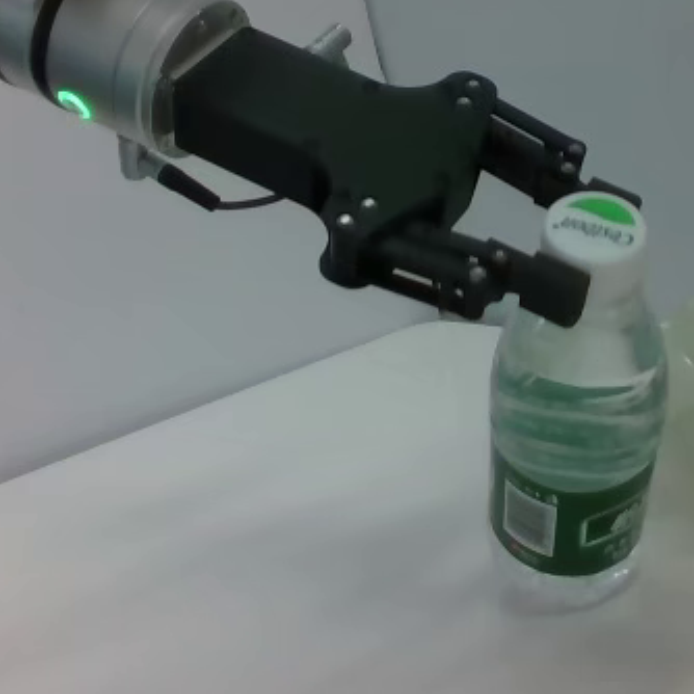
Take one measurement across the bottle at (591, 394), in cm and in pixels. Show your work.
Actual span ~ 5.8 cm
Opposite edges: (491, 385), (665, 401)
Span in the image = sqrt((665 - 491)**2 + (401 - 385)**2) = 175 px
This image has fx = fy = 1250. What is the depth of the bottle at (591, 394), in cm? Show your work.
Depth = focal length * actual span / span in the image = 1250 * 5.8 / 175 = 41.4 cm
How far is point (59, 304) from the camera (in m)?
0.85
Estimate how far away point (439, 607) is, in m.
0.51
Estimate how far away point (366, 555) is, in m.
0.57
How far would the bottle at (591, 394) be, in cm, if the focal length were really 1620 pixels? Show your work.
Depth = focal length * actual span / span in the image = 1620 * 5.8 / 175 = 53.7 cm
